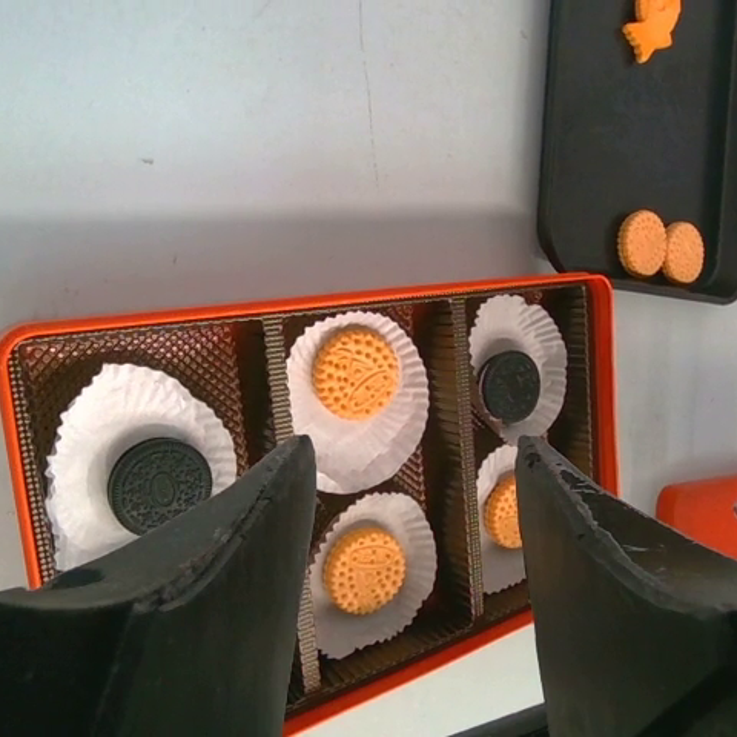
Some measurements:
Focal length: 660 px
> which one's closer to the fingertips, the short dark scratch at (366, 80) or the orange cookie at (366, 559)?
the orange cookie
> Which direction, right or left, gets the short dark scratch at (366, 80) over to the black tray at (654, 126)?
right
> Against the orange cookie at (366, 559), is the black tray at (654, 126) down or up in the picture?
up
